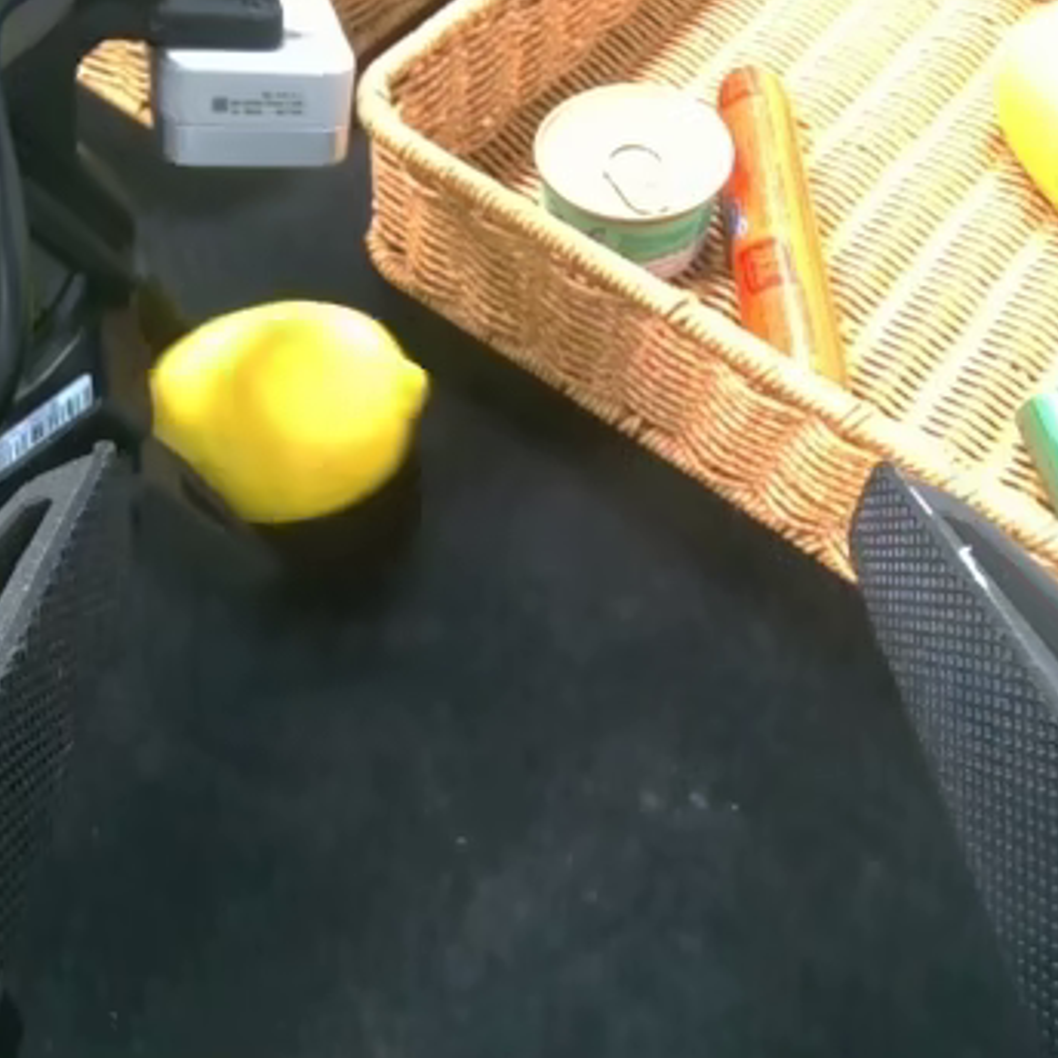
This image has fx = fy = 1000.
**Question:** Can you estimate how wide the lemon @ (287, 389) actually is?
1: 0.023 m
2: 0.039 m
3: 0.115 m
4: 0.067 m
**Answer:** 4

